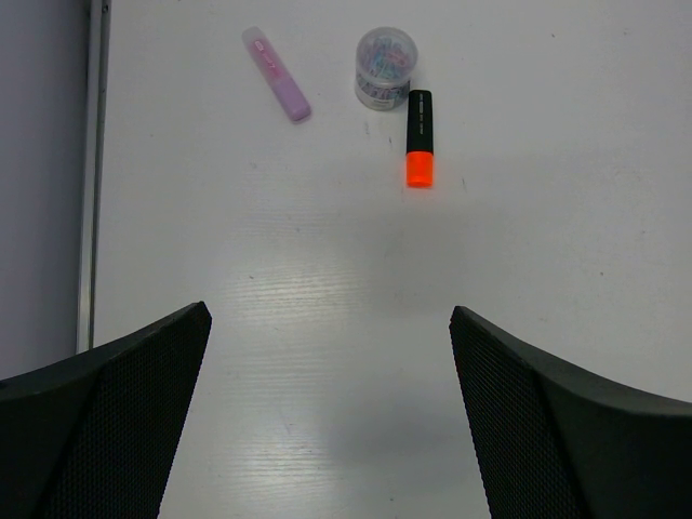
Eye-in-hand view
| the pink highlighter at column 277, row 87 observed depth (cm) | 43 |
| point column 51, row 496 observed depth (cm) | 7 |
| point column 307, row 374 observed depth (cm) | 39 |
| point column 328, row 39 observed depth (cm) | 46 |
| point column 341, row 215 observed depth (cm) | 42 |
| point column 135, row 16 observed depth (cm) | 46 |
